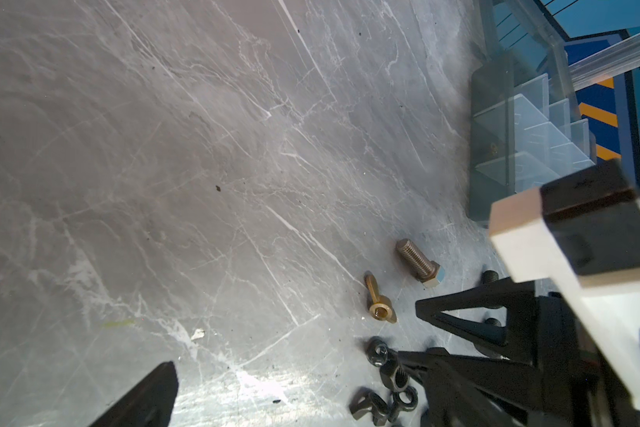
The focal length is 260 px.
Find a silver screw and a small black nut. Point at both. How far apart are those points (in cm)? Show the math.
Silver screw: pixel (421, 265), depth ≈ 25.3 cm
Small black nut: pixel (395, 379), depth ≈ 23.3 cm
Offset in the image plane ≈ 9.7 cm
Depth offset = 25.3 - 23.3 = 2.0 cm
Total distance = √(offset in the image plane² + depth offset²) = √(9.7² + 2.0²) = 9.9 cm
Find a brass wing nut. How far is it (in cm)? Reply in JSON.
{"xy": [380, 309], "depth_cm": 22.9}
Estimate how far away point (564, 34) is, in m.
0.528
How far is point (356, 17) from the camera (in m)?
0.254
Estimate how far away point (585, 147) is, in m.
0.397
